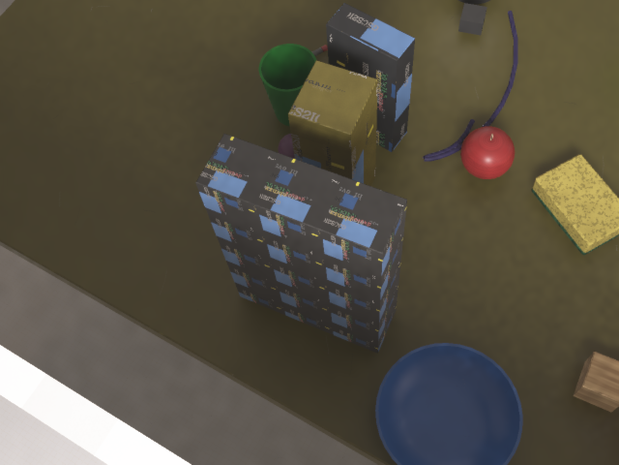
Query: Can you tell how much farther the camera is from the cup located at (285, 75) than from the box located at (378, 60)?
A. 15.4cm
B. 28.3cm
C. 8.4cm
D. 4.6cm
Result: A
Query: what is distance of the point at (59, 216) to the camera
A. 47.7cm
B. 98.1cm
Result: B
Query: camera to the block located at (472, 18) distance pls
A. 157.6cm
B. 69.3cm
C. 104.5cm
Result: C
Query: What's the camera depth reading for the point at (384, 120)?
A. 93.9cm
B. 44.3cm
Result: A
Query: The point at (46, 192) or the point at (350, 334): which one is farther away from the camera?
A. the point at (46, 192)
B. the point at (350, 334)
Result: A
Query: Camera-to-point at (602, 212) range?
A. 55.1cm
B. 90.3cm
Result: B
Query: Let me check the distance from the cup located at (285, 75) to the block located at (472, 18).
A. 26.4cm
B. 10.0cm
C. 16.2cm
Result: A
